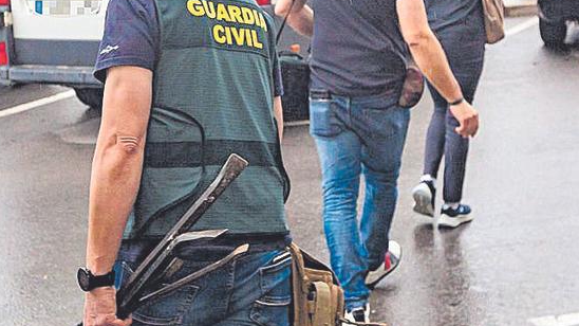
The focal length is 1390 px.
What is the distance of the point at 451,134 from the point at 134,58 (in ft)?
12.9

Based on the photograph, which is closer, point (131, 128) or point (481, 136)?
point (131, 128)

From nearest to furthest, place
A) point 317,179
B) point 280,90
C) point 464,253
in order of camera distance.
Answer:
point 280,90 → point 464,253 → point 317,179

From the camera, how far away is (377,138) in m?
5.36

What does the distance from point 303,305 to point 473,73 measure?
352 centimetres

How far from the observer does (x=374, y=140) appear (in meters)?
5.36

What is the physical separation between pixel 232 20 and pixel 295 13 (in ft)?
7.69

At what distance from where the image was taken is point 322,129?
5397 mm

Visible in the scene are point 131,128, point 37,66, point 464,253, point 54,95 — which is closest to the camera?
point 131,128

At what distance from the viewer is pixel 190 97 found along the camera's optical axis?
3193 mm

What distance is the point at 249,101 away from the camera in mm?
3288

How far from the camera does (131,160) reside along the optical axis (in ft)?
10.3

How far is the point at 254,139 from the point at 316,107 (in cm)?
212

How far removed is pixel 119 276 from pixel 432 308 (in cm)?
267

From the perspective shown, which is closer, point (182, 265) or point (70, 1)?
point (182, 265)

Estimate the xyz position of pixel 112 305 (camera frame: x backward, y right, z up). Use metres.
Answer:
(-3.19, -0.40, -0.32)

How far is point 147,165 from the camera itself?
3.21m

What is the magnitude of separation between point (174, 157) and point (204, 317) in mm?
383

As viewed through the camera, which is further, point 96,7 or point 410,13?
point 96,7

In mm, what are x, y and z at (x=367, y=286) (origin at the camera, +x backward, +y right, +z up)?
(-5806, 324, -513)

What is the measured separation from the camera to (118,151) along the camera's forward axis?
123 inches

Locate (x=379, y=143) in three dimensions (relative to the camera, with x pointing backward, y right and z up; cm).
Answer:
(-536, 35, 8)

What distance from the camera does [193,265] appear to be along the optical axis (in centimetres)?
324
